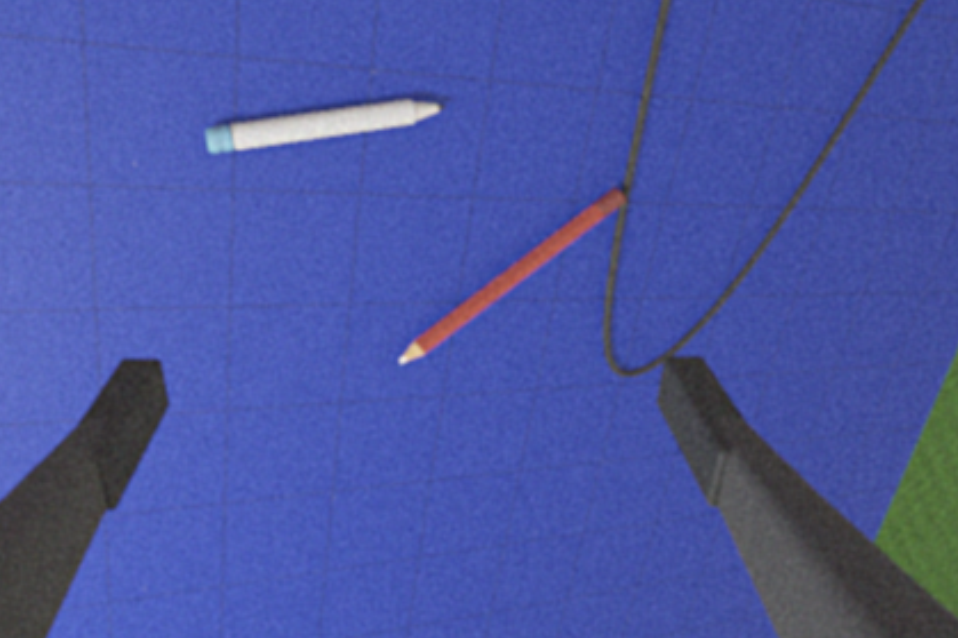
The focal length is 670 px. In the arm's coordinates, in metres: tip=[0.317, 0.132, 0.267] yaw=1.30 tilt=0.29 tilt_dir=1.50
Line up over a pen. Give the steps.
Pen: pixel (316, 124)
Going straight down, the gripper lands at: (287, 135)
Offset right in the picture ~ 0.012 m
Offset up in the picture ~ 0.004 m
Picture right, in the arm's axes = (cos(yaw), sin(yaw)) = (cos(1.30), sin(1.30)) = (0.267, 0.964)
Picture up, in the arm's axes = (-sin(yaw), cos(yaw)) = (-0.964, 0.267)
Move = offset right * picture right + offset up * picture up = 0.012 * (0.267, 0.964) + 0.004 * (-0.964, 0.267) = (-0.001, 0.013) m
Target = tip + move = (0.317, 0.132) + (-0.001, 0.013) = (0.316, 0.145) m
Length of the move = sqrt((-0.001)**2 + 0.013**2) = 0.013 m
Lined up before the move (within 0.02 m)? 0.013 < 0.02, so yes
